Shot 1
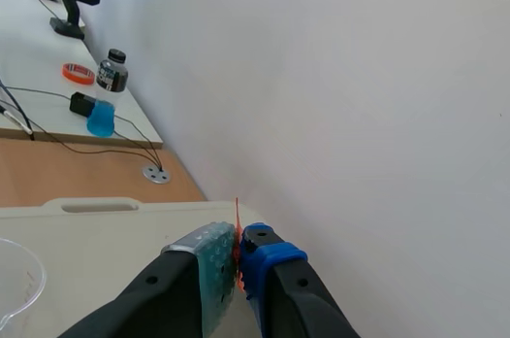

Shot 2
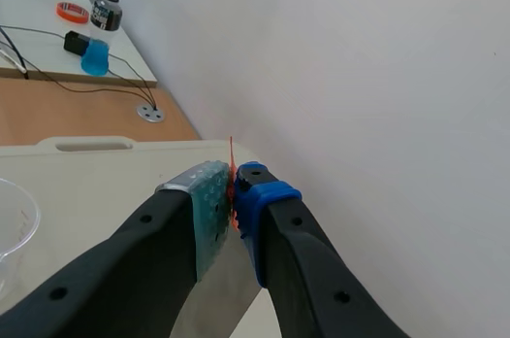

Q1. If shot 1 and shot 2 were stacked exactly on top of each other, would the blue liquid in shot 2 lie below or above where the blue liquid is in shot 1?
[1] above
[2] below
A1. [1] above

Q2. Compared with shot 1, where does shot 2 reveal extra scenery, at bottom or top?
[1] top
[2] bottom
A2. [2] bottom

